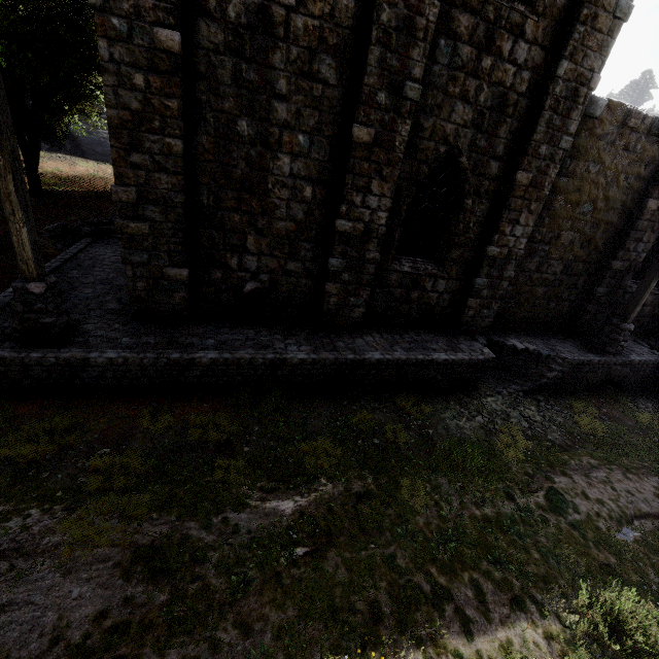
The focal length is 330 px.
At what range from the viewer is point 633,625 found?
4.56m

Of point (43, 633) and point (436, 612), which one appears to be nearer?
point (43, 633)

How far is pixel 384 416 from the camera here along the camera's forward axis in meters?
8.09

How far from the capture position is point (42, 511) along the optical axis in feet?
15.3

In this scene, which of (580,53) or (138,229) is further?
(580,53)

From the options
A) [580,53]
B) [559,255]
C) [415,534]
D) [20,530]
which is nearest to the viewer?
[20,530]

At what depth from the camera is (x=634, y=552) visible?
19.7ft

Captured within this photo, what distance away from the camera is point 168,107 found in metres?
6.25

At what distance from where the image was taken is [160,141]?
6.47m

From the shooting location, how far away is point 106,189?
2011 cm

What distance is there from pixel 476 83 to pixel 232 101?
5556mm

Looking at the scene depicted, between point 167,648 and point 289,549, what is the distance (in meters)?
1.72

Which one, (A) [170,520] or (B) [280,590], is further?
(A) [170,520]

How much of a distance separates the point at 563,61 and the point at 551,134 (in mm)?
1473

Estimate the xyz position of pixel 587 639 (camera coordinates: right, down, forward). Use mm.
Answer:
(3630, 4369, 4637)

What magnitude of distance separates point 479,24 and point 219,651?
1165 cm

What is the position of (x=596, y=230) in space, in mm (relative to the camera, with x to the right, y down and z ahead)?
(8711, -3239, 10742)

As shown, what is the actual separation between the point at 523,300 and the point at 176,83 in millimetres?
11439

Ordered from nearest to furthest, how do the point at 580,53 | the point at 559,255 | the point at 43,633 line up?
the point at 43,633
the point at 580,53
the point at 559,255

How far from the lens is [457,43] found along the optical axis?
281 inches

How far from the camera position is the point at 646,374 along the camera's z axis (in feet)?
39.3

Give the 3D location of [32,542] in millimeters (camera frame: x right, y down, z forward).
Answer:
(-3842, 2750, 4262)

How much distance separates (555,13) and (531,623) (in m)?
11.8
